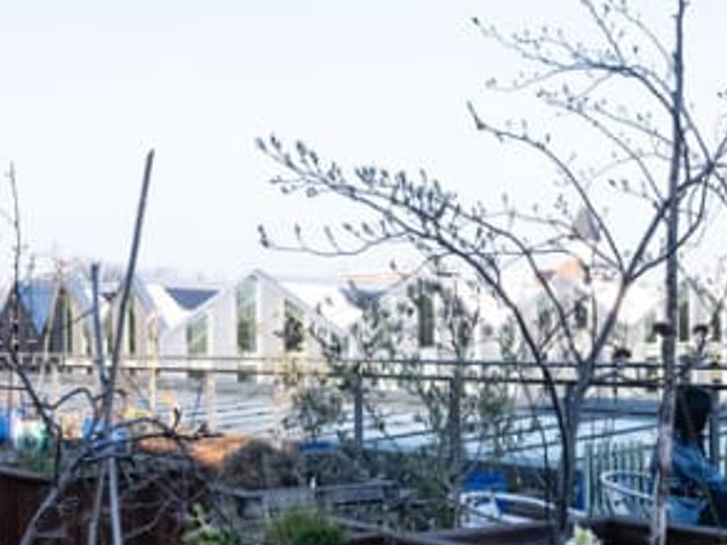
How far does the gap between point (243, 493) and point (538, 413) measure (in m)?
2.20

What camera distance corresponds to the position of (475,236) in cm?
526

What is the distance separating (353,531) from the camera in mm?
7462

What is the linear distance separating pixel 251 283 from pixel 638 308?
762 inches

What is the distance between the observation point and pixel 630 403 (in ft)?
41.0

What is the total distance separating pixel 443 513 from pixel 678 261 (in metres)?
2.85

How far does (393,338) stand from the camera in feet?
36.9

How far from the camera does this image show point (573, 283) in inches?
325

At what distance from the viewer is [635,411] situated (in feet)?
39.3

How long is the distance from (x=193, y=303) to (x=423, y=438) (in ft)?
91.1

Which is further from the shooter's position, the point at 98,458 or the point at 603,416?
the point at 603,416

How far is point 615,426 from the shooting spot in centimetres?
1160

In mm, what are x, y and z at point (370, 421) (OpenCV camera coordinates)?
(54, 1029, 12047)

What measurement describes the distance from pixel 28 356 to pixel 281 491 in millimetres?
2984

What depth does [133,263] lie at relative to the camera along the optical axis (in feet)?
20.1

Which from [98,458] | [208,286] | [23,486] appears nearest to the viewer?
[98,458]

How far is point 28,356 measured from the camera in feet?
37.9

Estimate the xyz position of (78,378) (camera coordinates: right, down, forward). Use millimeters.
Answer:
(-3537, 1317, 21624)

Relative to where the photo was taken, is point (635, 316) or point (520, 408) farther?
point (635, 316)

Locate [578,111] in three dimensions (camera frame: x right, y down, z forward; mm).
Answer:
(645, -483, 5172)

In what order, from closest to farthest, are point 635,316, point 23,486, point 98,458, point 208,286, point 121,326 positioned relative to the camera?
1. point 121,326
2. point 98,458
3. point 23,486
4. point 635,316
5. point 208,286

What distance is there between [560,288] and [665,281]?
164 inches

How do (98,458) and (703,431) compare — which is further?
(703,431)
